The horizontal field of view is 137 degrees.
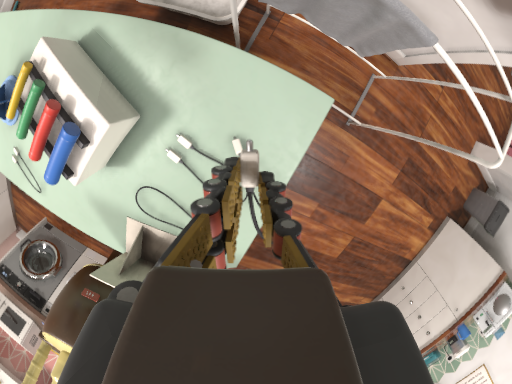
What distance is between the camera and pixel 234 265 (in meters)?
0.563

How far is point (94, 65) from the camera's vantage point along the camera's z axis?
0.310m

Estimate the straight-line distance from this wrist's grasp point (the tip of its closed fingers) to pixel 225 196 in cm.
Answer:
5.9

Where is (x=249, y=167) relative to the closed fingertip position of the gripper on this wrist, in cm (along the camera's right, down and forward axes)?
(0.0, -1.8, -0.1)

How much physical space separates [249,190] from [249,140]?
4.3 cm

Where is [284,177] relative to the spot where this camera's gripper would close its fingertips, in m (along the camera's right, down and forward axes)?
(0.066, -0.030, 0.284)

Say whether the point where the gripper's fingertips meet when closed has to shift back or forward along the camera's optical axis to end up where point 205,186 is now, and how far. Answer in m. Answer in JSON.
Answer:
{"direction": "back", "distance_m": 0.047}

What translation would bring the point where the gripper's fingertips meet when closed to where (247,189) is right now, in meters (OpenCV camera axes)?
(-0.002, -0.001, 0.012)

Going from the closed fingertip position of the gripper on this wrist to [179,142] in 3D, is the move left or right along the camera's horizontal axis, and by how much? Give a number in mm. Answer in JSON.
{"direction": "left", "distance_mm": 148}

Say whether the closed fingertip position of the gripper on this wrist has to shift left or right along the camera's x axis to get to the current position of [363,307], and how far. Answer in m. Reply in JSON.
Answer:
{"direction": "right", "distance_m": 0.033}

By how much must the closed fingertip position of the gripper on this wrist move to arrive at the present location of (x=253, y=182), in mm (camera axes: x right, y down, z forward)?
(3, -7, 5)

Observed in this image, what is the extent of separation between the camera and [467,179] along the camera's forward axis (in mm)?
1345

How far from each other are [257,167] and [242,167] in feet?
0.039

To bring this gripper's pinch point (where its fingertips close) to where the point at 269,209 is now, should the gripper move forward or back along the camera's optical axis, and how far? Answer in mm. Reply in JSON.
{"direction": "back", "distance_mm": 44}

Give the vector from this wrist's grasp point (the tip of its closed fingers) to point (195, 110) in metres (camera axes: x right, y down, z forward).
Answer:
(-0.114, -0.158, 0.217)

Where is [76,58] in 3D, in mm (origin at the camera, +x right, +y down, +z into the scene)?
(-363, -270, 261)

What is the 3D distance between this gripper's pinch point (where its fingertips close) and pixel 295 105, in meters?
0.286

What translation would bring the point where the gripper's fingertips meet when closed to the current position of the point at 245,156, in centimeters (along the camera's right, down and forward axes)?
(-0.3, -2.6, -0.5)

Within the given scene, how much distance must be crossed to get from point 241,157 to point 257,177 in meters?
0.021

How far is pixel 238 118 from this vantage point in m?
0.396
